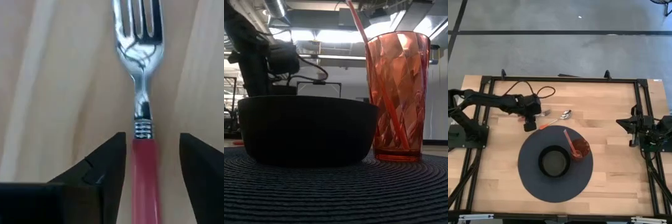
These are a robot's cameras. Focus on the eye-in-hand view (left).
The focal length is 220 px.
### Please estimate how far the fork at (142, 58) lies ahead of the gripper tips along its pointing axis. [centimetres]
2.6 centimetres

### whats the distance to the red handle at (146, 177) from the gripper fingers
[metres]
0.021 metres

